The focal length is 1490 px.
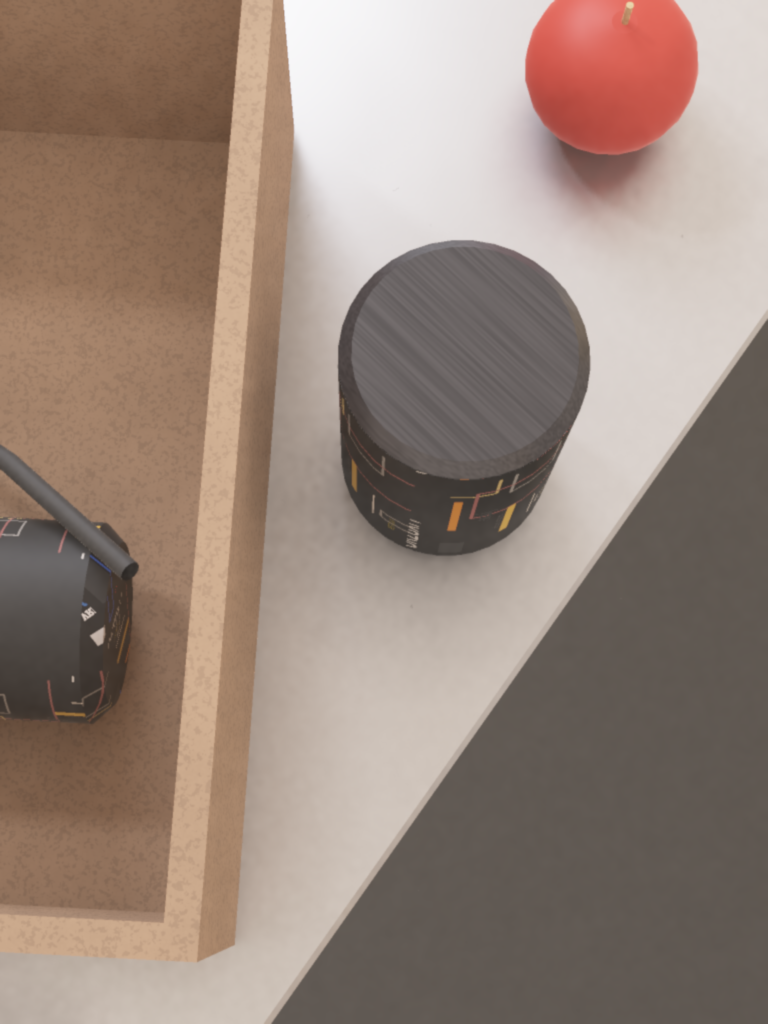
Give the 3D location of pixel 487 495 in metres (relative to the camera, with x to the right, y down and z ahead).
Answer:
(0.031, -0.005, 0.447)

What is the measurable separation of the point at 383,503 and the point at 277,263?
0.099 metres

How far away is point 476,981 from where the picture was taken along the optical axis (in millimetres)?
1298

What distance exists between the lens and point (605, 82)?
0.518 m

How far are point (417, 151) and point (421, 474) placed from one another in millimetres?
187

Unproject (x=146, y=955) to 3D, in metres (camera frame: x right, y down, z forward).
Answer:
(-0.060, 0.113, 0.379)

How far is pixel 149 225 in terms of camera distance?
0.555 meters

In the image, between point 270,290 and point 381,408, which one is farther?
point 270,290

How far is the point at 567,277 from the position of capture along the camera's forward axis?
0.556 m

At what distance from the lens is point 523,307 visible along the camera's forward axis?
0.435 metres

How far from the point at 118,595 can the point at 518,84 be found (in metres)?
0.254

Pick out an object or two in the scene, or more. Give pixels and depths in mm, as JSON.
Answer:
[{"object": "can", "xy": [457, 393], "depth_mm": 428}]

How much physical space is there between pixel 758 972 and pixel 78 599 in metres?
1.021

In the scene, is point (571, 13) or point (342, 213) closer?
point (571, 13)

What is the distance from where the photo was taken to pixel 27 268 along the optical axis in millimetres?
550

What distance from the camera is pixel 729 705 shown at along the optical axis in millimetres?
1361

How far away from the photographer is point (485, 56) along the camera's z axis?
57.8 cm
